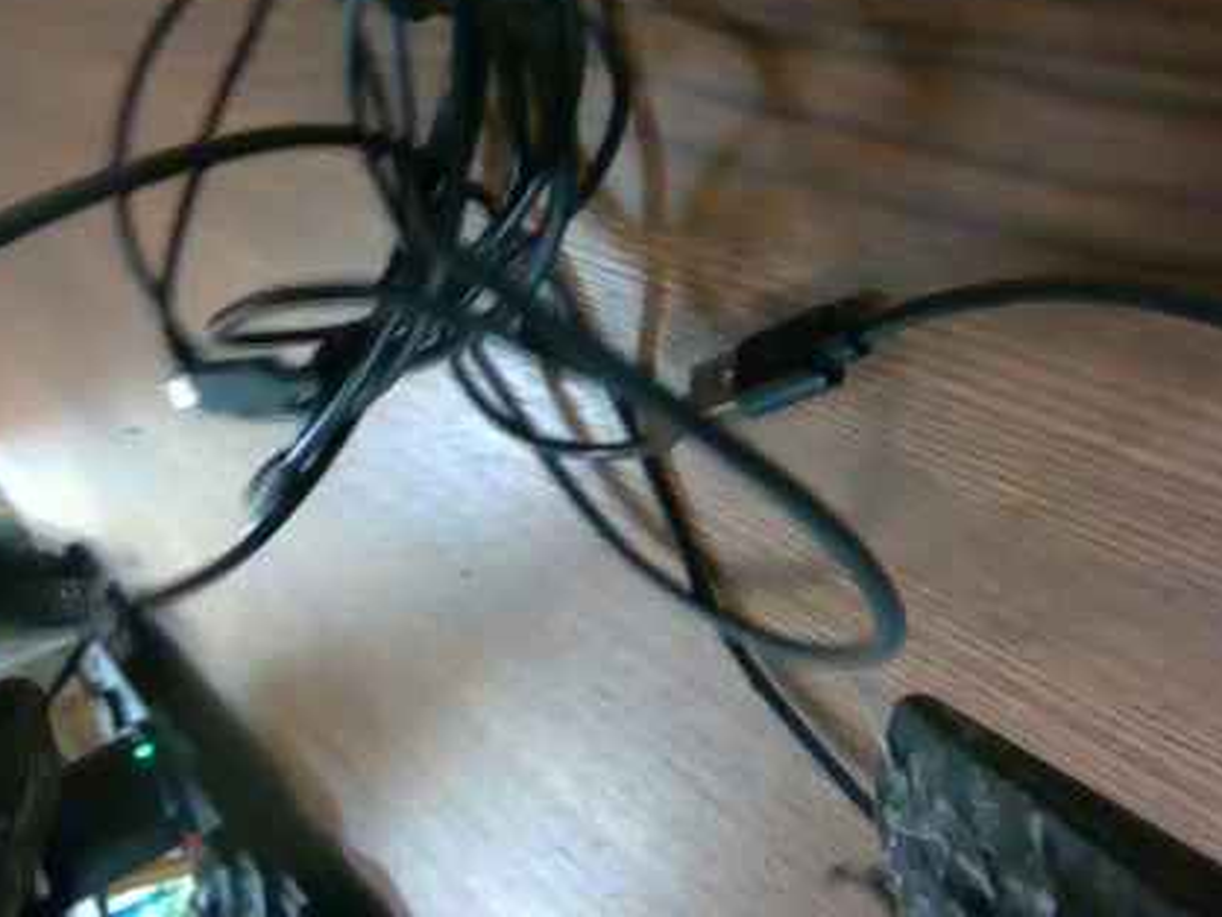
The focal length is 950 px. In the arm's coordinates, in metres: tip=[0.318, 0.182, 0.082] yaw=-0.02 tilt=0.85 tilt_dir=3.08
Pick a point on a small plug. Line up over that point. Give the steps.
Small plug: at (786, 364)
Going straight down, the gripper lands at: (923, 457)
Error right in the picture ≈ -0.023 m
Error up in the picture ≈ 0.011 m
Picture right, in the arm's axes = (cos(yaw), sin(yaw)) = (cos(-0.02), sin(-0.02)) = (1.000, -0.020)
Picture up, in the arm's axes = (-sin(yaw), cos(yaw)) = (0.020, 1.000)
Move = error right * picture right + error up * picture up = -0.023 * (1.000, -0.020) + 0.011 * (0.020, 1.000) = (-0.023, 0.011) m
Target = tip + move = (0.318, 0.182) + (-0.023, 0.011) = (0.295, 0.193) m
Distance to move = sqrt((-0.023)^2 + 0.011^2) = 0.025 m
Lined up before the move (within 0.02 m)? 0.025 >= 0.02, so no
